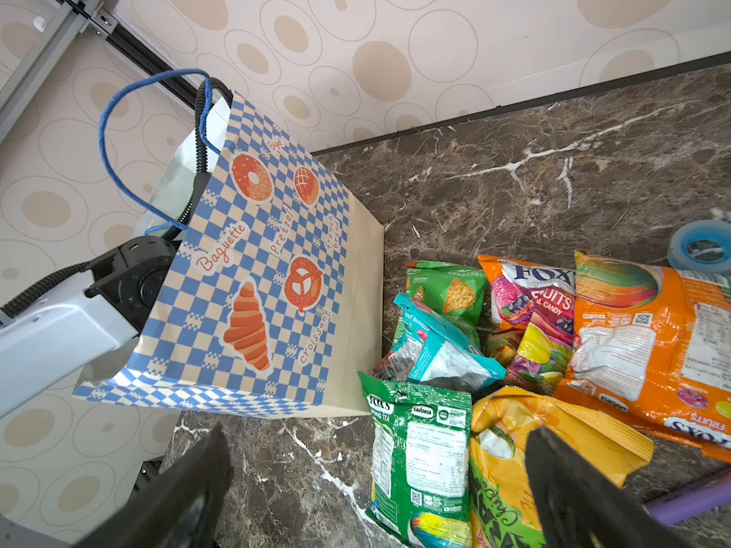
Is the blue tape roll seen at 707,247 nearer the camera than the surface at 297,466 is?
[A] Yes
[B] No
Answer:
[A]
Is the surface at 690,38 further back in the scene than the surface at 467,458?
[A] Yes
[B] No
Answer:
[A]
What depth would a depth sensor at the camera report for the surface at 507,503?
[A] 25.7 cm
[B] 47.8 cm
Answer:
[A]
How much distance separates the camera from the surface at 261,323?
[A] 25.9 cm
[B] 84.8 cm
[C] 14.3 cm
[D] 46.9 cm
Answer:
[A]
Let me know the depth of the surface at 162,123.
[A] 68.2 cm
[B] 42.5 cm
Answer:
[A]
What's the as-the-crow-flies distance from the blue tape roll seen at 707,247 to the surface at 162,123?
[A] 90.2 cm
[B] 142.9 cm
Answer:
[A]
